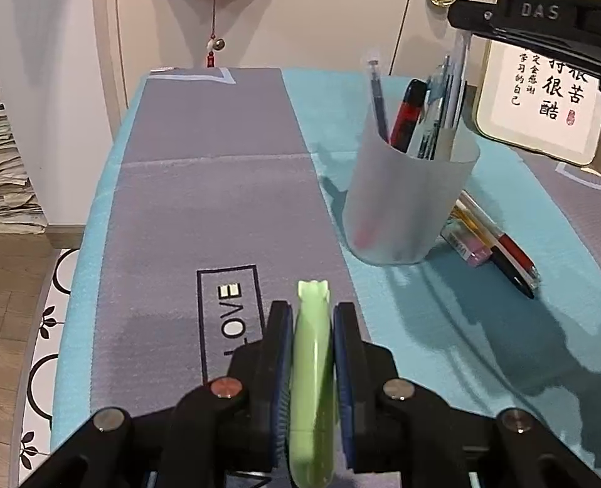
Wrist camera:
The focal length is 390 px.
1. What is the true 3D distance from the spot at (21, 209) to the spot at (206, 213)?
87.8 centimeters
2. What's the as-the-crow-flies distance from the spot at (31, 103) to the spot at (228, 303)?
64.1 centimeters
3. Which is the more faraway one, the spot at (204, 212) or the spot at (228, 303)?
The spot at (204, 212)
